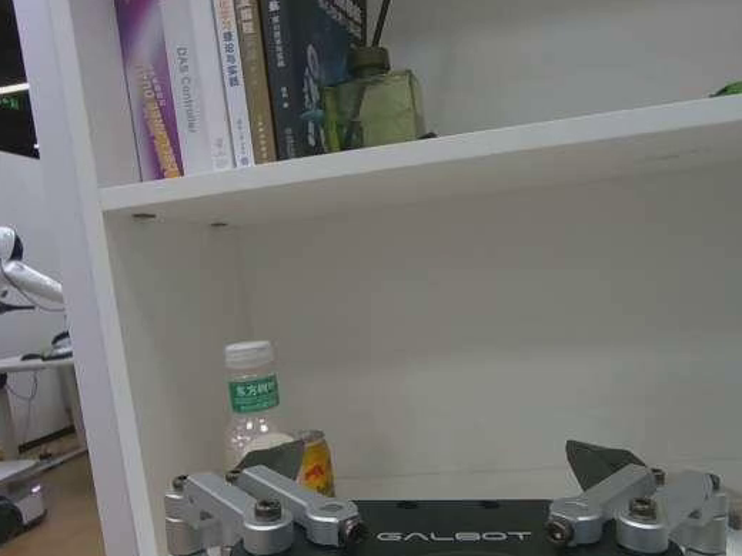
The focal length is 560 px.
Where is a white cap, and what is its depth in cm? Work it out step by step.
Position in the image: (244, 354)
Endpoints: (226, 357), (273, 352)
Apparent size = √((273 - 226)² + (357 - 352)²) = 47 px
Physical size ≈ 3.9 cm
Depth = focal length × physical size / apparent size = 560 × 3.9 / 47 = 46.5 cm
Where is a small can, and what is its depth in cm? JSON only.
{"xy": [321, 478], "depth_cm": 56.2}
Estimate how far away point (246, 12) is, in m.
0.472
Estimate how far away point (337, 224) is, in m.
0.667
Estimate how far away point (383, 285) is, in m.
0.668
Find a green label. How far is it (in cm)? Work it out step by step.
Position in the image: (254, 394)
Endpoints: (231, 399), (276, 391)
Apparent size = √((276 - 231)² + (399 - 391)²) = 46 px
Physical size ≈ 3.8 cm
Depth = focal length × physical size / apparent size = 560 × 3.8 / 46 = 46.3 cm
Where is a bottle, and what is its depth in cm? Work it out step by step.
Position in the image: (371, 109)
Endpoints: (324, 101), (419, 90)
Apparent size = √((419 - 324)² + (101 - 90)²) = 96 px
Physical size ≈ 9.1 cm
Depth = focal length × physical size / apparent size = 560 × 9.1 / 96 = 53.1 cm
